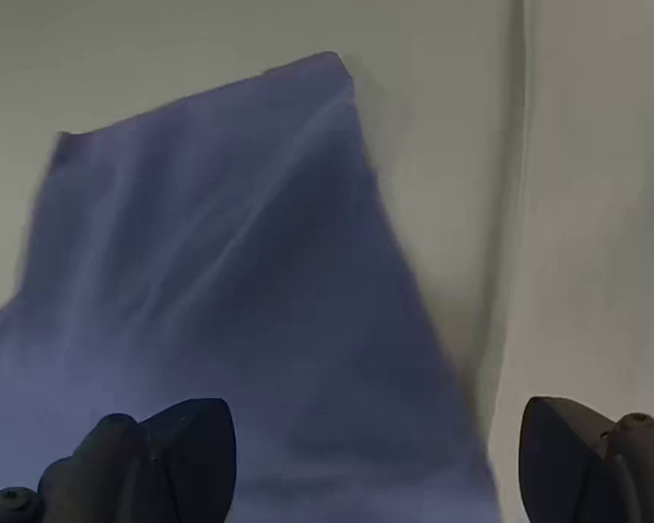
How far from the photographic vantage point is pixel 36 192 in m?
0.210

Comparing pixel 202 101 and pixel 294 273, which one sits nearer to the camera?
pixel 294 273

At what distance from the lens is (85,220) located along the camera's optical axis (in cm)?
19.4

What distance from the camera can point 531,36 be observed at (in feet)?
0.611

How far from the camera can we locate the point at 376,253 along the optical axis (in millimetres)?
157

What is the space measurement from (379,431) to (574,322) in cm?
7.9

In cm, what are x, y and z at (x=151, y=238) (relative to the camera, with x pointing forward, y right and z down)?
(18.3, -8.0, -0.9)

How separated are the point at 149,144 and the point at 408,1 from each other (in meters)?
0.166

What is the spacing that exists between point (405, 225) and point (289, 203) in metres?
0.047

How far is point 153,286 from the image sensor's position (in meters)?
0.176

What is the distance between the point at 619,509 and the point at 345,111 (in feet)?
0.588

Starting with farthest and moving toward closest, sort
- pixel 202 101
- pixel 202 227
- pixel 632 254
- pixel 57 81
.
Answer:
1. pixel 57 81
2. pixel 202 101
3. pixel 202 227
4. pixel 632 254

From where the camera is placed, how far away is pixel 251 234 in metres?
0.166

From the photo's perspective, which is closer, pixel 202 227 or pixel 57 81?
pixel 202 227

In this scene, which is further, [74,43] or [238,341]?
[74,43]

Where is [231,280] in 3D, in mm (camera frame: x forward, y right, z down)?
(163, -37, 8)

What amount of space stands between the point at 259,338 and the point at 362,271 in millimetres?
46

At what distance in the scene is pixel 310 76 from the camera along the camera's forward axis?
0.651 ft

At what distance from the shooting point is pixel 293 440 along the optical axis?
0.141m

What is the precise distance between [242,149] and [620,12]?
23.9 cm

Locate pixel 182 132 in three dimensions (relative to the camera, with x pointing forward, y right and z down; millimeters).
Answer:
(200, -74, -64)

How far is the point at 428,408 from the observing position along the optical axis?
133 mm

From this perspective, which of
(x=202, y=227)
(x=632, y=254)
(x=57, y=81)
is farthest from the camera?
(x=57, y=81)
